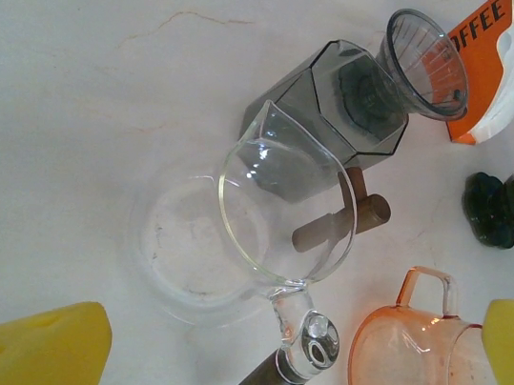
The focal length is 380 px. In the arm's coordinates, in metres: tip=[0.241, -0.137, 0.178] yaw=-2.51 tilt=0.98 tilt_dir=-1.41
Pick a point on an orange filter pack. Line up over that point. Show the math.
Orange filter pack: at (503, 58)
Where the gripper would land: (142, 327)
Gap right in the image ≈ 0.310 m
Gap up in the image ≈ 0.263 m
Image right, in the arm's axes = (cos(yaw), sin(yaw)) = (cos(-2.51), sin(-2.51)) = (-0.807, -0.590)
Image up, in the arm's axes = (-sin(yaw), cos(yaw)) = (0.590, -0.807)
Move = gap right × image right + gap up × image up = 0.310 × (-0.807, -0.590) + 0.263 × (0.590, -0.807) = (-0.095, -0.395) m
Target = tip + move = (0.241, -0.137) + (-0.095, -0.395) = (0.146, -0.532) m
Distance to move = √((-0.095)² + (-0.395)²) = 0.406 m
Lined up to begin with (within 0.02 m)? 0.406 ≥ 0.02, so no
